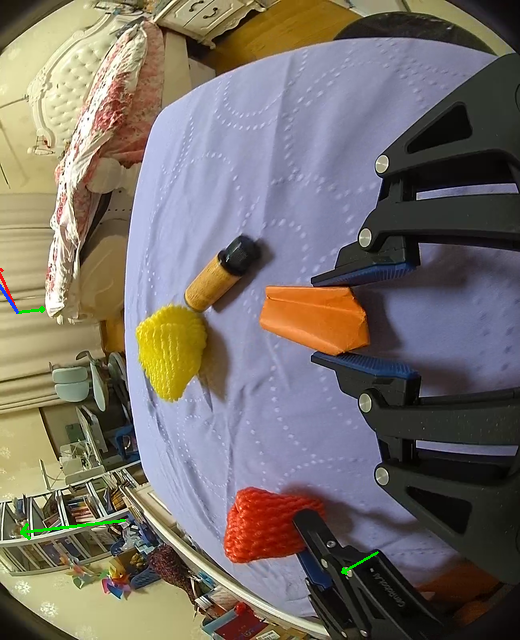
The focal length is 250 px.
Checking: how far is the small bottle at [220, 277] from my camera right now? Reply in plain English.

Somewhere near 16.3 centimeters.

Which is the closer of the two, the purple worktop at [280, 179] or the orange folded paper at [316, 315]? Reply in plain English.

The orange folded paper is in front.

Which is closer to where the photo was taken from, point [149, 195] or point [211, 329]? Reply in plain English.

Point [211, 329] is in front.

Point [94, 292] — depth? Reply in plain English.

127.1 centimeters, roughly.

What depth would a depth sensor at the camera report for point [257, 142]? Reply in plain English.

I'd say 14.7 centimeters.

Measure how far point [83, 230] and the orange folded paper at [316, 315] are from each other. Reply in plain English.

Around 74.9 centimeters.

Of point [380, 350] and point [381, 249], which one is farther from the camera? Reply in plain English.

I'd go with point [380, 350].

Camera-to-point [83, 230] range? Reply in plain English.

It's roughly 55.7 centimeters from the lens.

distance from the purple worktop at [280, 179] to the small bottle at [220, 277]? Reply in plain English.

I'd say 7.7 centimeters.

